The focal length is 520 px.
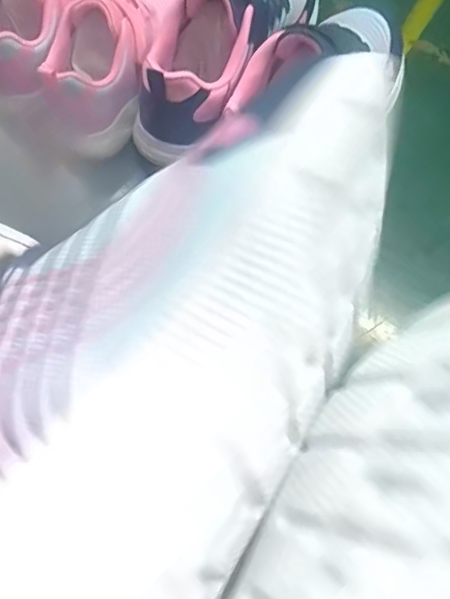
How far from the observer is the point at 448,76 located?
0.461 meters

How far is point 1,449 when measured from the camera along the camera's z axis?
0.379 ft

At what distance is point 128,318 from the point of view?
0.403ft

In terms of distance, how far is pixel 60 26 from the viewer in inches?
14.96

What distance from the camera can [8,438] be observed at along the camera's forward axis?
0.116m

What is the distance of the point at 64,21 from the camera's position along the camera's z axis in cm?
37.7

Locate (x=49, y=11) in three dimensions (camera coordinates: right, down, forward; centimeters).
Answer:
(-13.8, -22.7, 38.5)

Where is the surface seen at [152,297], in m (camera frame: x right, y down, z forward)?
(-0.017, -0.001, 0.123)

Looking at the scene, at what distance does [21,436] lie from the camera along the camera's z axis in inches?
4.58

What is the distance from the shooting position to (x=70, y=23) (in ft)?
1.246

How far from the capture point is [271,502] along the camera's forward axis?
0.161m
